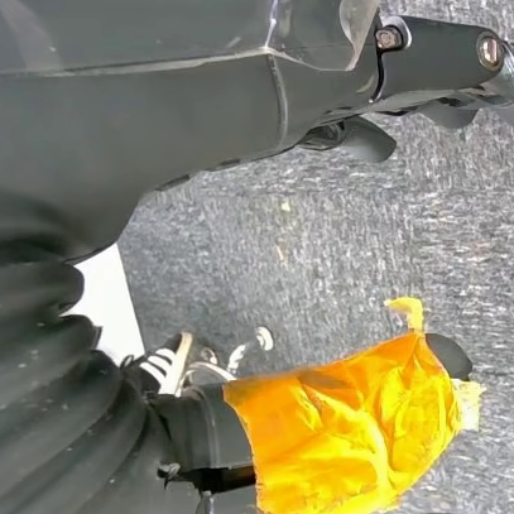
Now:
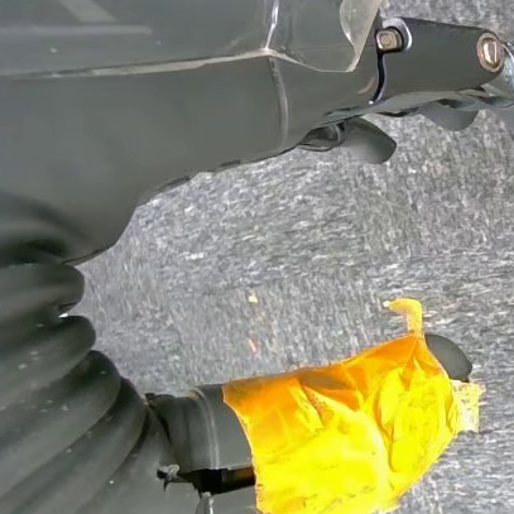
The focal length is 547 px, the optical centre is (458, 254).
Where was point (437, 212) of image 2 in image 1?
[486, 146]
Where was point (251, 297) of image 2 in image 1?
[284, 205]
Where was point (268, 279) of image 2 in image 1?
[303, 189]
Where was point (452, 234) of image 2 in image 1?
[498, 171]
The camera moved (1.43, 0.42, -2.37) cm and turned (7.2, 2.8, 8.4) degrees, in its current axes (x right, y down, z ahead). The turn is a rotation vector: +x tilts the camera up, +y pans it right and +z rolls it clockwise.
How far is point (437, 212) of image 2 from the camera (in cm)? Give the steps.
In image 1: (486, 146)
Lens distortion: small
Without the rotation = (486, 146) rotated by (-7.2, -2.8, -8.4) degrees = (448, 215)
Parallax in x = 448 - 437 = 11 px
Pixels from centre = 448 - 458 = -10 px
Depth = (focal length · move right - pixels from centre · move ahead) / parallax = (547 · 1.43 - (-10) · (-2.37)) / 11 = (782.21 - 23.7) / 11 = 758.51 / 11 = 69.0 cm
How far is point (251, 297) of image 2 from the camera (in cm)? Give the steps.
In image 1: (284, 205)
Lens distortion: small
Without the rotation = (284, 205) rotated by (-7.2, -2.8, -8.4) degrees = (254, 302)
Parallax in y = 302 - 297 = 5 px, too small to triangulate
Depth by eye ≈ 88.4 cm
